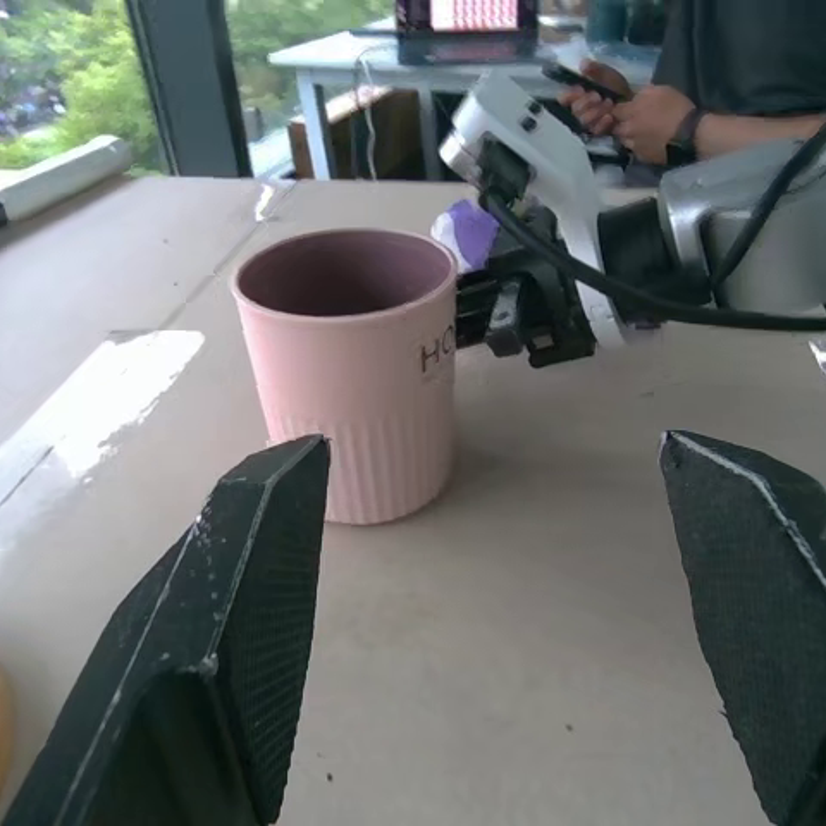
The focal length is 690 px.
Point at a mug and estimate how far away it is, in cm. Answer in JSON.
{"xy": [351, 369], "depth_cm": 22.3}
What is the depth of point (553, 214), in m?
0.247
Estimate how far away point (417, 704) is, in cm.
20.7
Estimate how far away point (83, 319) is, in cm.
40.6
